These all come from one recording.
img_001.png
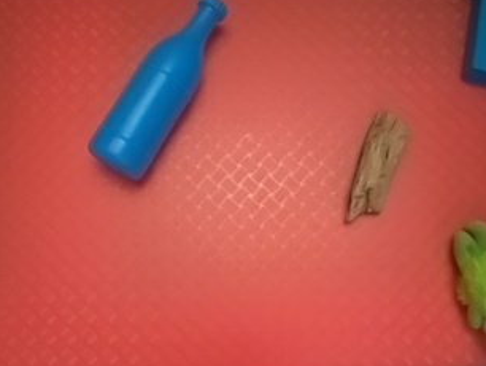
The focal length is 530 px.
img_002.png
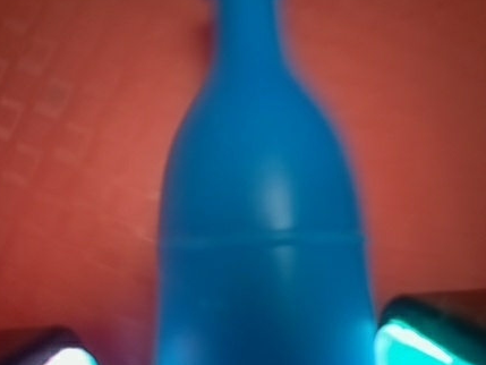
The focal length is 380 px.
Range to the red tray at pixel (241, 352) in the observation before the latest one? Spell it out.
twenty-nine centimetres
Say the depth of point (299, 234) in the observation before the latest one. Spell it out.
thirty centimetres
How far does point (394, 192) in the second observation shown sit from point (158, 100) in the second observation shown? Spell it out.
six centimetres
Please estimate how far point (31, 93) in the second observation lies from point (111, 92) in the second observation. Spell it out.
two centimetres
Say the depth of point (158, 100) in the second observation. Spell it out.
nine centimetres
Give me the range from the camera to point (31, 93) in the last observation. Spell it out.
nine centimetres
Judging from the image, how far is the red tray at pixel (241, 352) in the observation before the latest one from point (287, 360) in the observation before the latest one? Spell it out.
three centimetres
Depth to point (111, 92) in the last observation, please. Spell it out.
nine centimetres
